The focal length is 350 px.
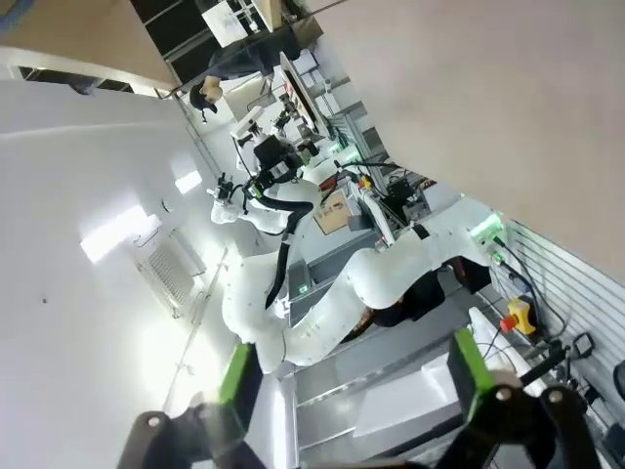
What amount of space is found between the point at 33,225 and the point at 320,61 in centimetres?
360.6

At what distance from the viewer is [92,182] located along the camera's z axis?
231.5 cm

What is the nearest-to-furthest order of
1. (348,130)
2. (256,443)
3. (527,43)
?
(527,43) → (348,130) → (256,443)

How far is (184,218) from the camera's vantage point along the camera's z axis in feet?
11.668

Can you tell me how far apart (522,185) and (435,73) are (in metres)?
0.190

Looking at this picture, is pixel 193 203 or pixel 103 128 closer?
pixel 103 128

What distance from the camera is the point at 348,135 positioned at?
2.127 m

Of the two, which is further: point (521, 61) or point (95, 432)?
point (95, 432)

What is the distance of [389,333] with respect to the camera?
3.937 metres

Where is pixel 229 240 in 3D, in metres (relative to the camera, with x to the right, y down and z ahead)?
(-1.099, -0.002, 4.483)

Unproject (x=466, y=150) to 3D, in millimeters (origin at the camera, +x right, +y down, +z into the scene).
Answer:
(223, -131, 468)

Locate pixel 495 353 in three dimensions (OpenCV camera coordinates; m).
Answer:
(0.514, 0.317, 0.867)

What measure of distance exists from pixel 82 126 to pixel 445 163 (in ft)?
9.812

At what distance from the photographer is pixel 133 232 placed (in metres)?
2.577

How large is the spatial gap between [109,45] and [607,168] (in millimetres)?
458

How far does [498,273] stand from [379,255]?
405 millimetres

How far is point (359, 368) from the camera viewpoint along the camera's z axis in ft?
11.960

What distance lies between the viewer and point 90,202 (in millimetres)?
2200

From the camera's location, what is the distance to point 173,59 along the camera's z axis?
443.5cm

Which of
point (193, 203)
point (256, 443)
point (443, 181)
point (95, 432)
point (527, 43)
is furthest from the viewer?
point (193, 203)

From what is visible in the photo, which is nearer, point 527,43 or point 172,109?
point 527,43

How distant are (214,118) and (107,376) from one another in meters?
4.208

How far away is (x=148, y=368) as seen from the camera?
2.019m
